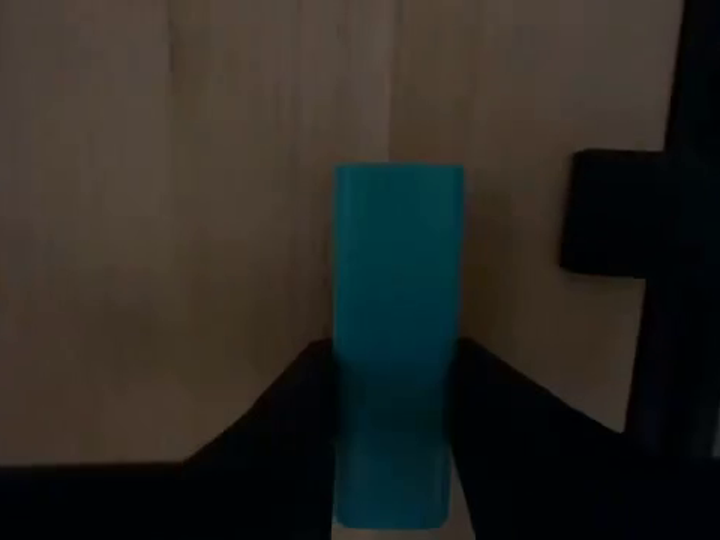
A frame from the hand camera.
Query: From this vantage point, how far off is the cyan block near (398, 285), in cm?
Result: 8.9
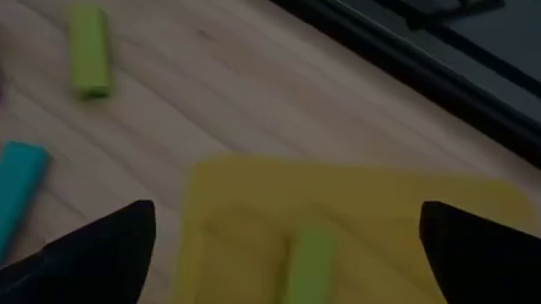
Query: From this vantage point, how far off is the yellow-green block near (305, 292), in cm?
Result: 22.9
